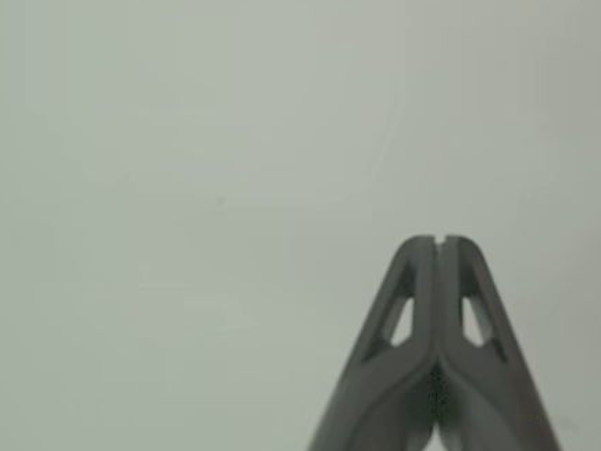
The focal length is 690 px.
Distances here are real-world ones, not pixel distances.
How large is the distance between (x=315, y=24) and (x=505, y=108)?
0.586 feet

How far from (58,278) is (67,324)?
0.193 ft

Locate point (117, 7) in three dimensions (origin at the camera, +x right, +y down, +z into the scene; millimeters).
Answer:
(-144, -176, 586)

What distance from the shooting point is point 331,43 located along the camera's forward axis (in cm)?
57.4

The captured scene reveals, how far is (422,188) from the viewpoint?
24.86 inches

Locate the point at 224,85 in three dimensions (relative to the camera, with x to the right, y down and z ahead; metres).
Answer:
(-0.064, -0.121, 0.608)

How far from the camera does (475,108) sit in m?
0.584

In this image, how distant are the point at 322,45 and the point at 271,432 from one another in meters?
0.468

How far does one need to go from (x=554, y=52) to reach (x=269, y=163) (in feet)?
0.897

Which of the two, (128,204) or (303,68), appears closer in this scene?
(303,68)

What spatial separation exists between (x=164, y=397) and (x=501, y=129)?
0.485 meters

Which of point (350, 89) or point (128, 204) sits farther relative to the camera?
point (128, 204)

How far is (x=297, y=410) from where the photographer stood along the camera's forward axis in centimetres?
79.8

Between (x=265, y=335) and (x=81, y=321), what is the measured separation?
0.189 metres

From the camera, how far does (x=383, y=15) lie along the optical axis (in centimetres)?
55.6

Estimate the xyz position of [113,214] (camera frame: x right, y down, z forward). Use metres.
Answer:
(-0.172, -0.011, 0.692)

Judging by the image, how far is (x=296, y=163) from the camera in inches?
25.10

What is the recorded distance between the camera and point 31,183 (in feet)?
2.252

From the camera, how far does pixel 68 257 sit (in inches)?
28.55

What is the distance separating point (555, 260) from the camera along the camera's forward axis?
65.2 cm
